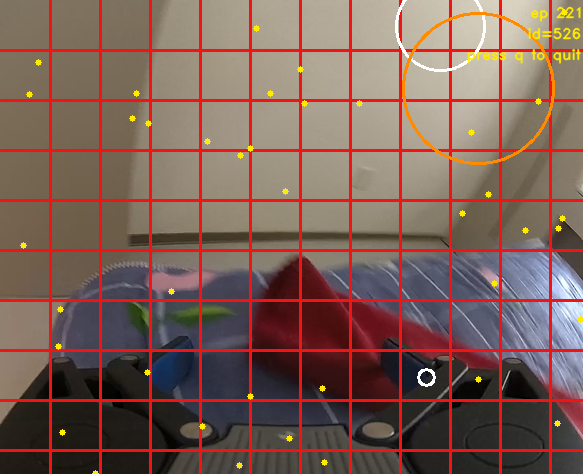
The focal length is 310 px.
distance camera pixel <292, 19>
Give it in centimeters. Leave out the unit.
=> 70.0
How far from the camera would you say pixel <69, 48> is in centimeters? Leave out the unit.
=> 39.3
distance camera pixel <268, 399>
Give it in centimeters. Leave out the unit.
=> 14.1
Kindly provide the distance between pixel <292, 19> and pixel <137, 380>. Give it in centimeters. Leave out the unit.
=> 89.9
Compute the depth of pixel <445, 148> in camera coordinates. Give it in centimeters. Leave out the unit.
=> 130.8
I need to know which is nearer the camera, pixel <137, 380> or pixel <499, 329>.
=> pixel <137, 380>
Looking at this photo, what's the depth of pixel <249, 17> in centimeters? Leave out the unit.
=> 65.9
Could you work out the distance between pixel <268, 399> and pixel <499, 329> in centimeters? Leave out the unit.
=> 27.7
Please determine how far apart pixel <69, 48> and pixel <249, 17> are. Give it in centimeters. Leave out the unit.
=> 45.6
